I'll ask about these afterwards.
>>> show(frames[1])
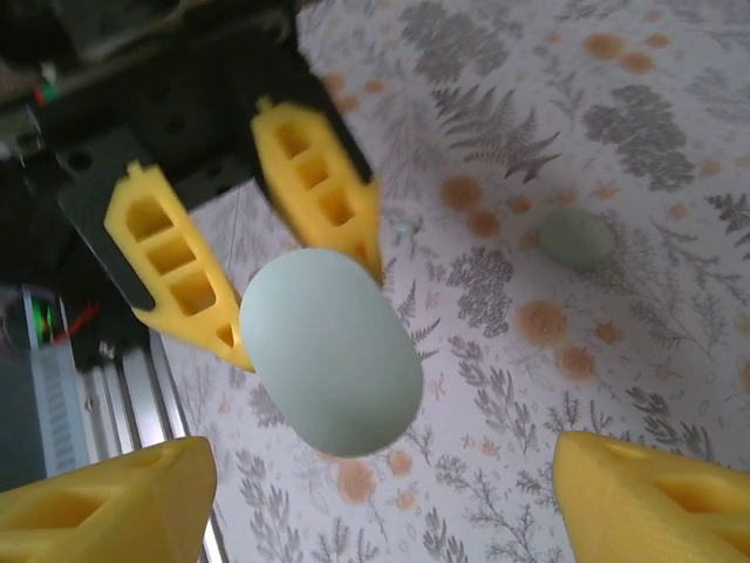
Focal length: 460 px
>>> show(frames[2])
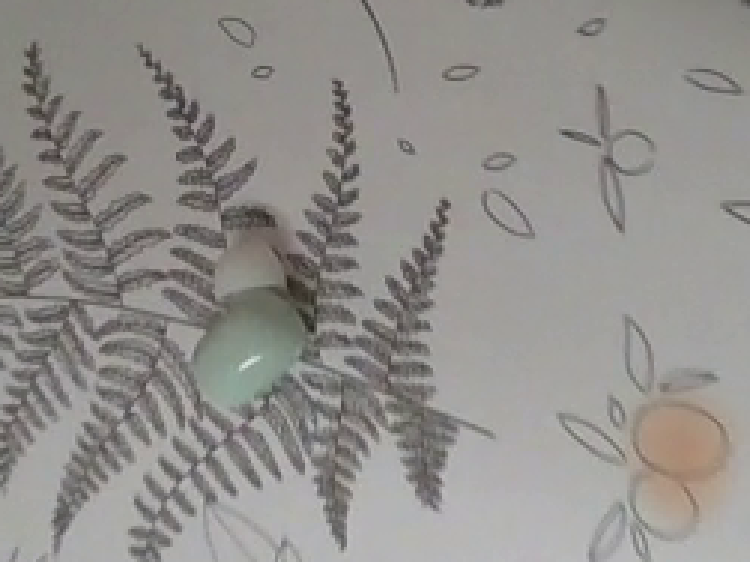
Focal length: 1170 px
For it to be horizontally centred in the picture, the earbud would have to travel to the right.
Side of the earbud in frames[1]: right.
